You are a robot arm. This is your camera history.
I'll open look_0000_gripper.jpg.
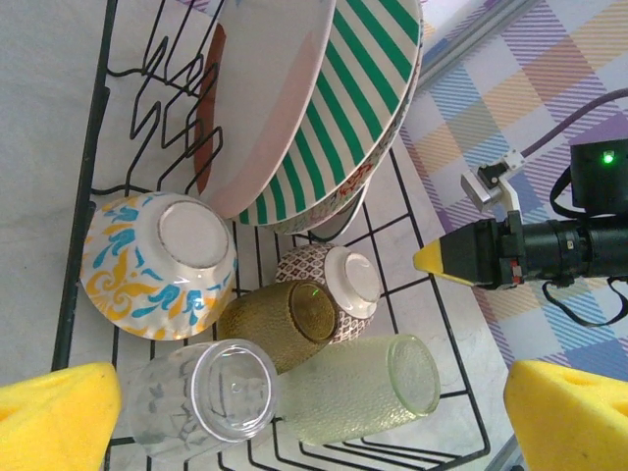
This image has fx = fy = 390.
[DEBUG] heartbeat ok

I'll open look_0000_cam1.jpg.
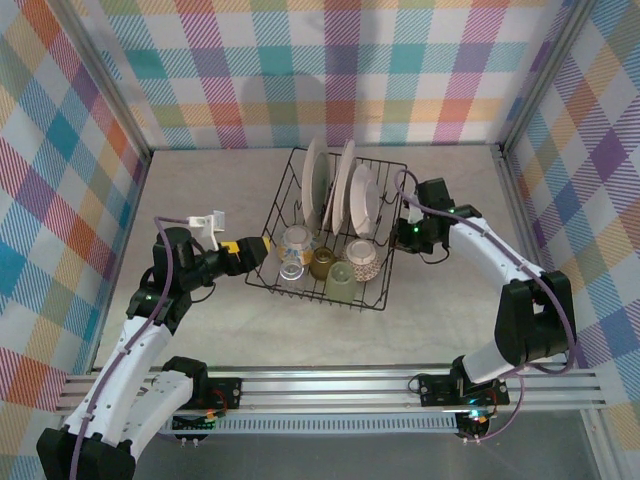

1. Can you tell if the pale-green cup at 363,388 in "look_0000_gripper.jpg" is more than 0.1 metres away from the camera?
yes
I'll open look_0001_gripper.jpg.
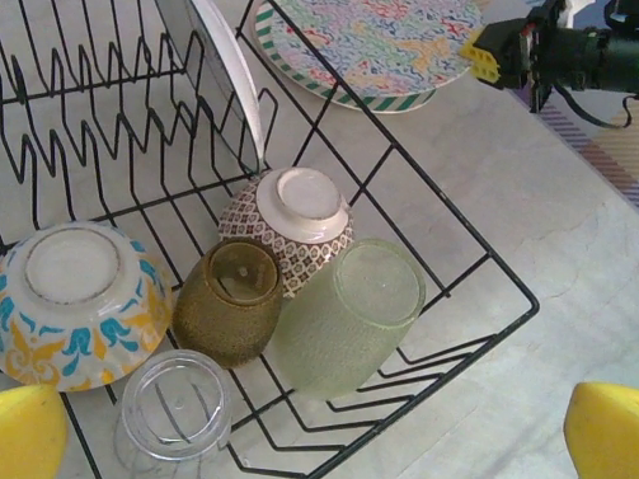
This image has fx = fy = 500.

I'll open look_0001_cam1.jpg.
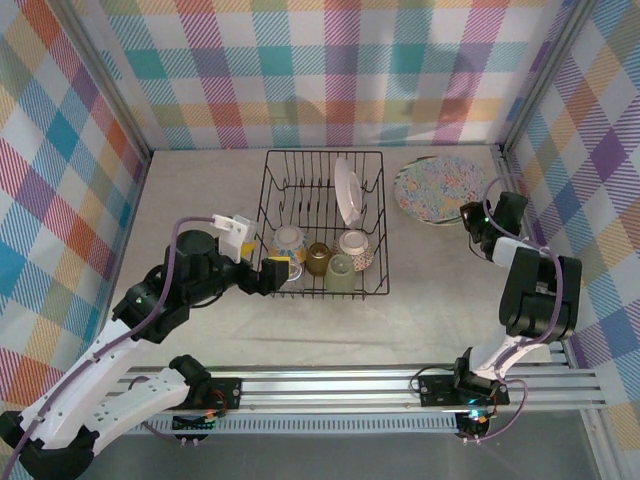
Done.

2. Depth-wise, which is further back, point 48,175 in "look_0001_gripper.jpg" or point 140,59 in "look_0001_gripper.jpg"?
point 140,59 in "look_0001_gripper.jpg"
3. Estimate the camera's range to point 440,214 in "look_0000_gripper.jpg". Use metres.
around 0.88 metres
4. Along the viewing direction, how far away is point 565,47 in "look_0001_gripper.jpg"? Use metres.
around 0.47 metres
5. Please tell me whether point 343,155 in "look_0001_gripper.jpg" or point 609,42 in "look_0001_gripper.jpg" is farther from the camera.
point 343,155 in "look_0001_gripper.jpg"
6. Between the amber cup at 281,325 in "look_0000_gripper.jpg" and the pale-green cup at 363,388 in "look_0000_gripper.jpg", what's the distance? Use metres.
around 0.07 metres
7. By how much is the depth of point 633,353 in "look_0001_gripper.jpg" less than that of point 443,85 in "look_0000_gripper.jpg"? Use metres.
0.36 metres
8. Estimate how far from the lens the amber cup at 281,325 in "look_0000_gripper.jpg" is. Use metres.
around 0.27 metres
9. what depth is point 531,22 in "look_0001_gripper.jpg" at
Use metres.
around 0.48 metres
